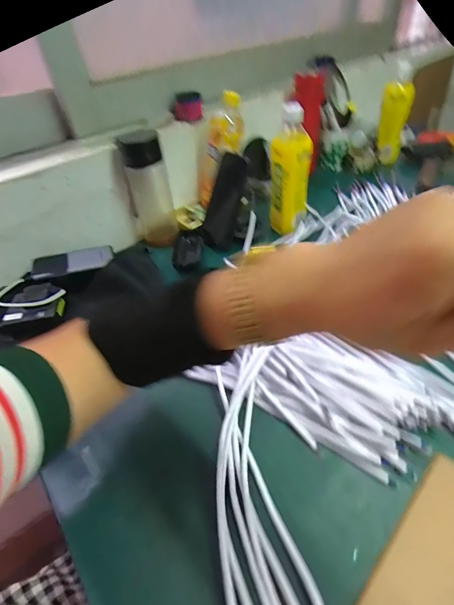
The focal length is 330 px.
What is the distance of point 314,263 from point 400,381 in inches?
10.50

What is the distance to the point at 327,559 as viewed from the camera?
0.28m

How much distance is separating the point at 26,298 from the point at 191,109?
18.54 inches

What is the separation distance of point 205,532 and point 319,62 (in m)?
0.97

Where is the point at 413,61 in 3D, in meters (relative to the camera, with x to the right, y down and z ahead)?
(0.601, -0.778, 1.063)

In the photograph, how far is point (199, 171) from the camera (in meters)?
0.70

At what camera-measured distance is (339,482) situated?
325 mm

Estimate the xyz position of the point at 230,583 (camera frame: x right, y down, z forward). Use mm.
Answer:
(3, 232, 273)

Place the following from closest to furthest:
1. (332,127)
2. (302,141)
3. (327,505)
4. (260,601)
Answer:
(260,601) → (327,505) → (302,141) → (332,127)

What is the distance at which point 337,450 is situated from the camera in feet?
1.12

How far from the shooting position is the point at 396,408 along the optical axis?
13.00 inches

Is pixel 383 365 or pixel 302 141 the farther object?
pixel 302 141

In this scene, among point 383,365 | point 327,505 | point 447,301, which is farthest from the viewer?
point 383,365

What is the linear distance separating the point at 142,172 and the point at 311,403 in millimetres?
455

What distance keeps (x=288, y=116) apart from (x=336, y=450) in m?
0.48

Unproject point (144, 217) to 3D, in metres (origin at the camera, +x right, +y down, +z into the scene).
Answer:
(-0.172, -0.177, 0.685)

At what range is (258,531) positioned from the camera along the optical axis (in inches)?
11.54

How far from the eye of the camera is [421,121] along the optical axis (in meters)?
1.22

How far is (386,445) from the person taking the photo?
0.33 meters

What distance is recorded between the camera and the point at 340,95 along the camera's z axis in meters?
0.82

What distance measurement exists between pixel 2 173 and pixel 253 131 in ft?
1.71

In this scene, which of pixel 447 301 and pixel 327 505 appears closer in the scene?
pixel 447 301
